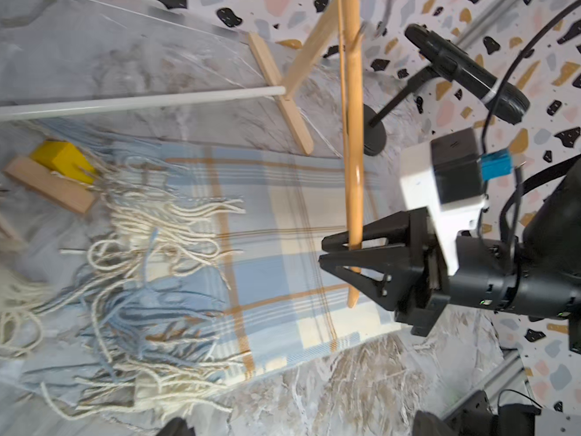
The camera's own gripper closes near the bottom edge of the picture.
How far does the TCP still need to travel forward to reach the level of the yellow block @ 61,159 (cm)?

25.9

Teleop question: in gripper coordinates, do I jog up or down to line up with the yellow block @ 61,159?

up

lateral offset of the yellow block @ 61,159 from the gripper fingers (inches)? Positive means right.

-10.0

